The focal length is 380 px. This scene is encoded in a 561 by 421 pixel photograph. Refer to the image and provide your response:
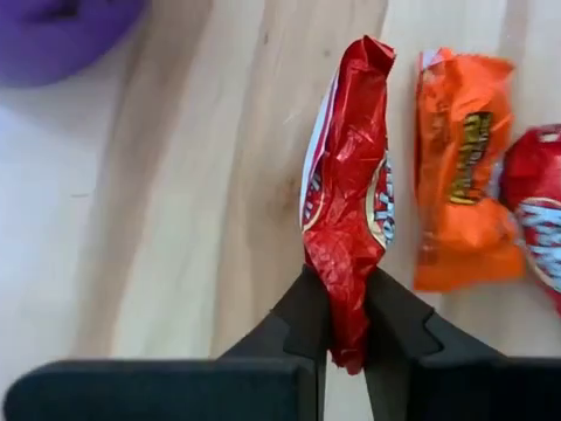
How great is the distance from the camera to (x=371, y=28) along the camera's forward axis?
0.438 ft

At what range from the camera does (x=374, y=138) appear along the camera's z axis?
0.298 ft

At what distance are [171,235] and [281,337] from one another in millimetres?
82

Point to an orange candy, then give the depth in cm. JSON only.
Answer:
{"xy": [459, 164], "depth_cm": 11.5}

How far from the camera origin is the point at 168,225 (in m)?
0.14

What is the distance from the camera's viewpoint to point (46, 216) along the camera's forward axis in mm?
136

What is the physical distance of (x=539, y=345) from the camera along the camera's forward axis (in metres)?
0.14

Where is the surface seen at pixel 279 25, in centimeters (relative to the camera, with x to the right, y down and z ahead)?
(0.0, -6.5, 13.4)

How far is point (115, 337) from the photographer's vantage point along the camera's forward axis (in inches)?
5.38

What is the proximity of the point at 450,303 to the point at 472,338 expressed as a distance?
0.08 metres

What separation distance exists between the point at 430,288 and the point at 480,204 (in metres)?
0.03

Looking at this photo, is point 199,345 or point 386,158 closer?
point 386,158

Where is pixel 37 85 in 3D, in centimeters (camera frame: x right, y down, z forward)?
(-8.2, -4.2, 13.3)

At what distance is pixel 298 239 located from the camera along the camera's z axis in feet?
0.44

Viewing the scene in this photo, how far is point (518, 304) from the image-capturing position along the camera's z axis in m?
0.14

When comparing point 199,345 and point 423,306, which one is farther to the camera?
point 199,345

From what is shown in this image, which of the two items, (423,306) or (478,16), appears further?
(478,16)

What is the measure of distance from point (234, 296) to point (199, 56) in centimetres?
8.5
